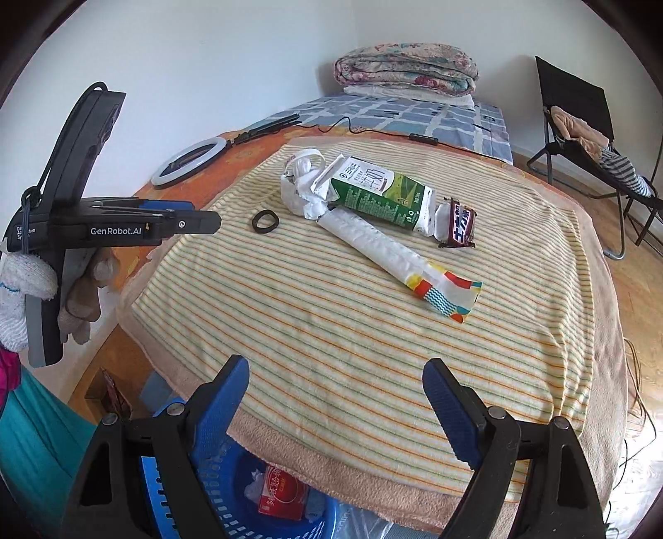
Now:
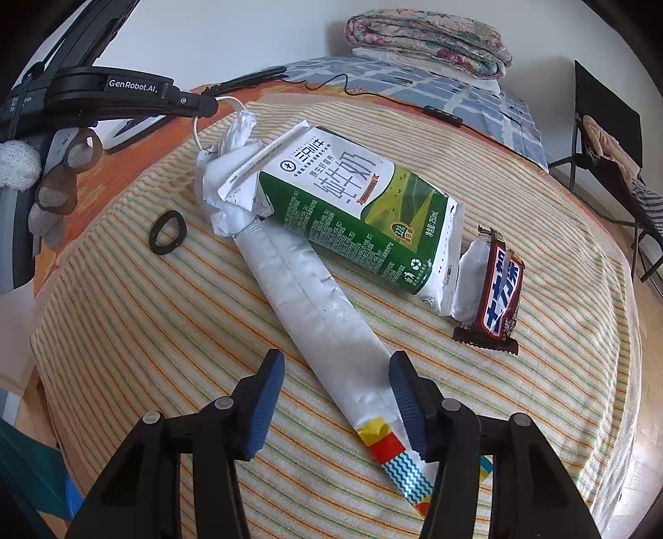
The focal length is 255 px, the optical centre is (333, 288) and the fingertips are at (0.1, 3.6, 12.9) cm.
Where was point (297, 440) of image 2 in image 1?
[370, 296]
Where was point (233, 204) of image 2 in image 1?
[317, 195]
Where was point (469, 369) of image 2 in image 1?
[452, 261]
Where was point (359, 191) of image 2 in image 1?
[378, 186]
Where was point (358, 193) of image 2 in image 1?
[378, 187]
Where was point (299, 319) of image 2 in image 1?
[365, 243]
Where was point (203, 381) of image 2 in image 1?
[317, 282]
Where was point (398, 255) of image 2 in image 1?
[402, 210]
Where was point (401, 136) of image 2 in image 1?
[395, 158]
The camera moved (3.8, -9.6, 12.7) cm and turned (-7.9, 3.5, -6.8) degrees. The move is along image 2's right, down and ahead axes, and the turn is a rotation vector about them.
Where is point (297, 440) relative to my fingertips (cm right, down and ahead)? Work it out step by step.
Match in image 1: (370, 296)
Lens distortion: too large to triangulate
Depth by eye ≈ 10.8 cm
Right of the camera ≈ -1.8 cm
Down from the camera ≈ 7.5 cm
Offset = (right, down, depth) - fingertips = (-1.8, 7.5, 10.8) - (0.1, 3.6, 12.9) = (-1.9, 3.9, -2.1) cm
Between the fingers? no
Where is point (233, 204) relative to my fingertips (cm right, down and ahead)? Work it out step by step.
Match in image 1: (317, 195)
Lens distortion: too large to triangulate
Depth by eye ≈ 13.6 cm
Right of the camera ≈ -5.9 cm
Down from the camera ≈ -4.9 cm
Offset = (right, down, depth) - fingertips = (-5.9, -4.9, 13.6) - (0.1, 3.6, 12.9) = (-6.0, -8.5, 0.7) cm
Between the fingers? no
